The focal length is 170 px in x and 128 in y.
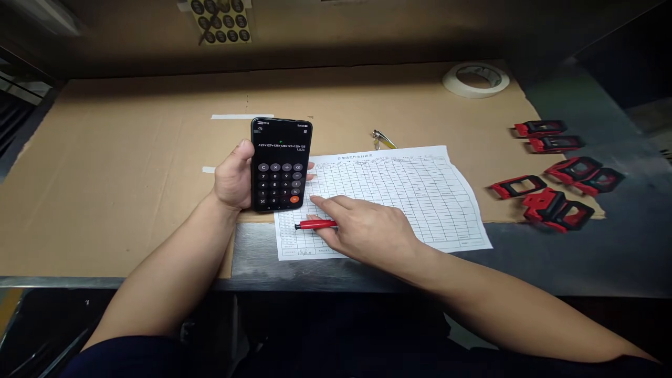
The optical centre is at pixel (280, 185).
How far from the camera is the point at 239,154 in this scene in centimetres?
17.3

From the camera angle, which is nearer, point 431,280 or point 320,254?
point 431,280

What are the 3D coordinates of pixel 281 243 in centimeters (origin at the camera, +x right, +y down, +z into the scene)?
(0.1, 11.7, 25.2)

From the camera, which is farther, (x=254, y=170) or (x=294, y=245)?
(x=294, y=245)

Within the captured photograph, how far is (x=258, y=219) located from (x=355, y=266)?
6.61 inches

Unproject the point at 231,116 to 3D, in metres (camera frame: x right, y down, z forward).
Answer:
(-0.097, -0.180, 0.326)

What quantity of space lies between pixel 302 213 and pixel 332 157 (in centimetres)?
13.7

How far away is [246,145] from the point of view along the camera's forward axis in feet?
0.559

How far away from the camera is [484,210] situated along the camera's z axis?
25.6 cm

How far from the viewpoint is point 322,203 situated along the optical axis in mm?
213

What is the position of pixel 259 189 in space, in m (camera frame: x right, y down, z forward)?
(-0.030, 0.007, 0.229)

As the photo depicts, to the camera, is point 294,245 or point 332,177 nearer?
point 294,245

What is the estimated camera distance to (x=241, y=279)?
0.795ft

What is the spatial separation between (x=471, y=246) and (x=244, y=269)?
322 mm

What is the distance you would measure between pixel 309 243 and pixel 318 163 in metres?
0.172

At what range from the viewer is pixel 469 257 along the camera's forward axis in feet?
0.783

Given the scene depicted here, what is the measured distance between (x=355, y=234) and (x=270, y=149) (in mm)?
162

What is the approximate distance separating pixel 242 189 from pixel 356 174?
18.8 cm

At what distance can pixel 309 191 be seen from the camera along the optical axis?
27.5 centimetres

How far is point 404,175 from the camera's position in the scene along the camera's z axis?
26.3 cm

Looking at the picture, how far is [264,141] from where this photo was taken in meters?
0.203
